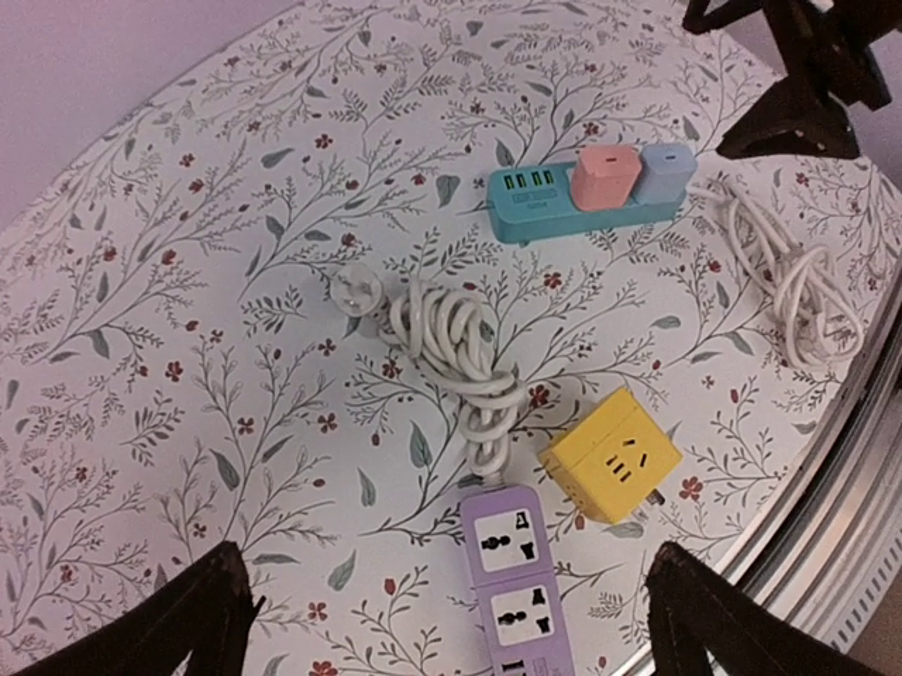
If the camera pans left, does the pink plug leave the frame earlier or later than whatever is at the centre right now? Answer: Earlier.
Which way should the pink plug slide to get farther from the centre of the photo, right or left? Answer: Right.
